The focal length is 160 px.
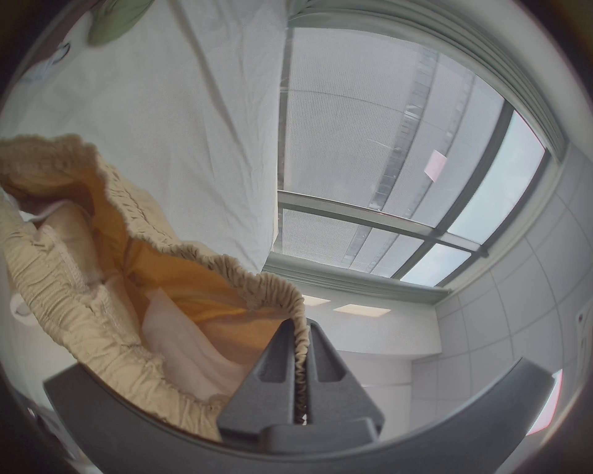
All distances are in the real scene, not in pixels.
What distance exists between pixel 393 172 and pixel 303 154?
0.732 metres

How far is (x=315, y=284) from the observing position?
2.025m

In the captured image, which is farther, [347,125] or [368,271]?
[368,271]

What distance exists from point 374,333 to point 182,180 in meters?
2.334

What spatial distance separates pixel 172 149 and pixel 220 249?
1.368 feet

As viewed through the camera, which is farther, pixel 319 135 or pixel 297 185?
pixel 297 185

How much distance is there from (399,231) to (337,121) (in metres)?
1.053

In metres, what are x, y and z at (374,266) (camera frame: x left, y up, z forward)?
(-0.943, -0.356, 1.803)

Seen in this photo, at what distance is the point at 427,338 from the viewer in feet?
5.422

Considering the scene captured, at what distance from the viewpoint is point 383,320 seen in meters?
1.837

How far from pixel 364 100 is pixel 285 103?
52.1cm

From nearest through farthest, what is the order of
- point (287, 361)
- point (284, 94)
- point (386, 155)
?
1. point (287, 361)
2. point (284, 94)
3. point (386, 155)

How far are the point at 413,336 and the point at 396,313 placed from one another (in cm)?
41.8

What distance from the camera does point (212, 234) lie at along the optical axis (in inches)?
21.08

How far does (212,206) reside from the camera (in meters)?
0.503

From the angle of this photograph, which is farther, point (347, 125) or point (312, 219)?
point (312, 219)

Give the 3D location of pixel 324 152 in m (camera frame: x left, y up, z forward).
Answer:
(-0.212, 0.639, 1.113)

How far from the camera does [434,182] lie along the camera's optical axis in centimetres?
103.9

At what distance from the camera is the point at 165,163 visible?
0.275 metres

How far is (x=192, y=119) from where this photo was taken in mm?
300

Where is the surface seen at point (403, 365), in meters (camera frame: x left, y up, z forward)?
(-1.697, -2.034, 1.799)

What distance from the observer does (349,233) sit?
1.503 meters

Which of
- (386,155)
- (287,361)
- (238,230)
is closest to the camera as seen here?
(287,361)
